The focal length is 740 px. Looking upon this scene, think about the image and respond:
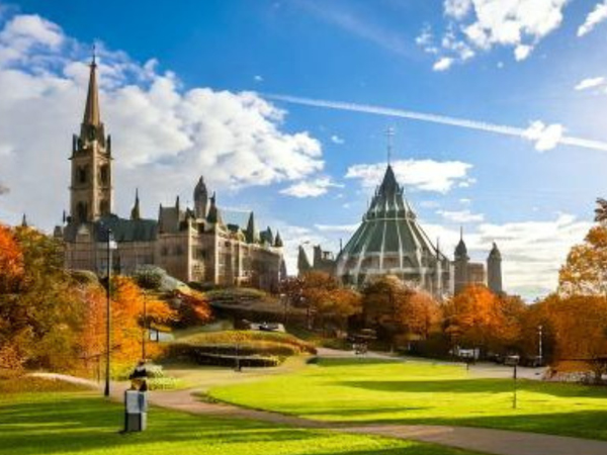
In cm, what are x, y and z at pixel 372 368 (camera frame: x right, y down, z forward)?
(586, 1193, 6292)

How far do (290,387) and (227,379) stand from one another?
32.4 ft

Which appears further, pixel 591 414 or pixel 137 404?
pixel 591 414

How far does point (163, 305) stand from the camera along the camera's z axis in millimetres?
71276

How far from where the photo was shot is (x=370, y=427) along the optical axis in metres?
22.5

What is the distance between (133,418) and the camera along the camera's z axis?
68.5 ft

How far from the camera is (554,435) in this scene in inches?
818

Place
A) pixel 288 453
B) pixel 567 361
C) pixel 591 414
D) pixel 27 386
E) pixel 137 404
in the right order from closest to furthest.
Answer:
pixel 288 453 → pixel 137 404 → pixel 591 414 → pixel 27 386 → pixel 567 361

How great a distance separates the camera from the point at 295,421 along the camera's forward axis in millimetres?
24531

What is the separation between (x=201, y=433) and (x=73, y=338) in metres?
26.4

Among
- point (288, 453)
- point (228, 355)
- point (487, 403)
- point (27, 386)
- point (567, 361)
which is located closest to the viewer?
point (288, 453)

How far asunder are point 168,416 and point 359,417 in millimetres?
6696

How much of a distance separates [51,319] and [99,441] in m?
24.5

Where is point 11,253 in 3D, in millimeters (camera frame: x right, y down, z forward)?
(-12076, 1067, 30748)

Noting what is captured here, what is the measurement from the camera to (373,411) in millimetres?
27773

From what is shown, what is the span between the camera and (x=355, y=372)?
5742 centimetres

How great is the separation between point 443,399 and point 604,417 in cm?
906

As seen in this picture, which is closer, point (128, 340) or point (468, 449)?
point (468, 449)

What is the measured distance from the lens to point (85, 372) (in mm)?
46712

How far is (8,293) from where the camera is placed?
40.9m

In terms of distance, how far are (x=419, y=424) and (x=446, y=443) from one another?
13.6 ft

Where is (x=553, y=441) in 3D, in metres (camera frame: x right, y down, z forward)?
(6.58, 5.63, 19.58)
